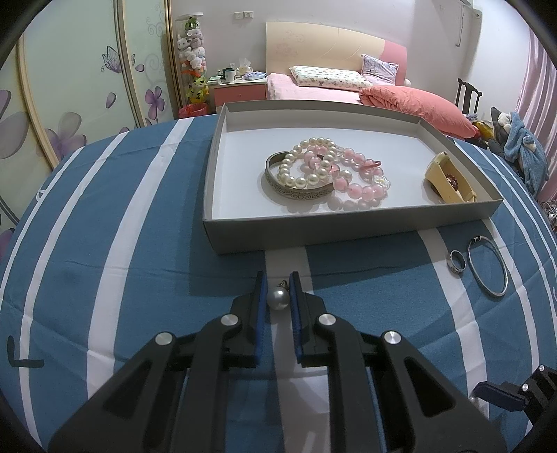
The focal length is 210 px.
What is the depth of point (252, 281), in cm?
12.9
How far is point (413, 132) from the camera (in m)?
0.283
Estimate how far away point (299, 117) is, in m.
0.261
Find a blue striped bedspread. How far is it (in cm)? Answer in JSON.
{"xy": [109, 261], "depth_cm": 13.0}
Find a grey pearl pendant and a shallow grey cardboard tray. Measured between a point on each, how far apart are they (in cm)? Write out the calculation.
Grey pearl pendant: at (277, 294), depth ≈ 11.7 cm
Shallow grey cardboard tray: at (229, 235), depth ≈ 12.3 cm
Gap across the image ≈ 4.4 cm
Depth gap = 12.3 - 11.7 = 0.6 cm
Total distance = √(gap across the image² + depth gap²) = √(4.4² + 0.6²) = 4.4 cm
